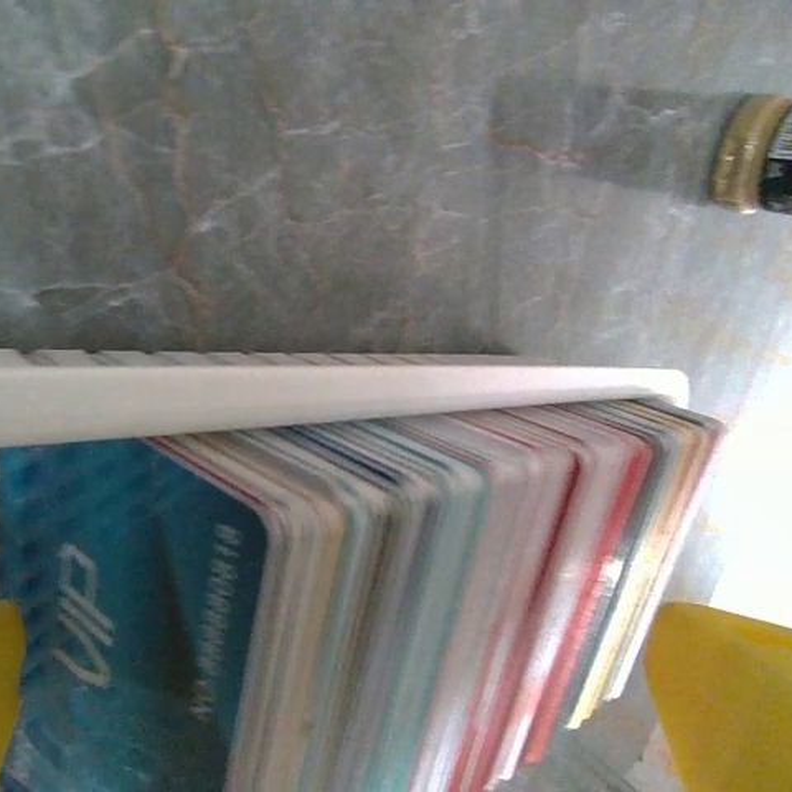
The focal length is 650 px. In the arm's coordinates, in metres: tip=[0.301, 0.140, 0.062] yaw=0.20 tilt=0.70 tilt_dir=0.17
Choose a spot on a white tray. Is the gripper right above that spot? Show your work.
White tray: at (213, 405)
Where the gripper would land: (339, 633)
Error right in the image: about -0.012 m
Error up in the image: about 0.040 m
Image right, in the arm's axes = (cos(yaw), sin(yaw)) = (cos(0.20), sin(0.20)) = (0.980, 0.199)
Image up, in the arm's axes = (-sin(yaw), cos(yaw)) = (-0.199, 0.980)
Move = error right * image right + error up * image up = -0.012 * (0.980, 0.199) + 0.040 * (-0.199, 0.980) = (-0.020, 0.037) m
Target = tip + move = (0.301, 0.140) + (-0.020, 0.037) = (0.281, 0.177) m
Distance to move = sqrt((-0.020)^2 + 0.037^2) = 0.042 m
Lined up (within 0.02 m)? 0.042 >= 0.02, so no
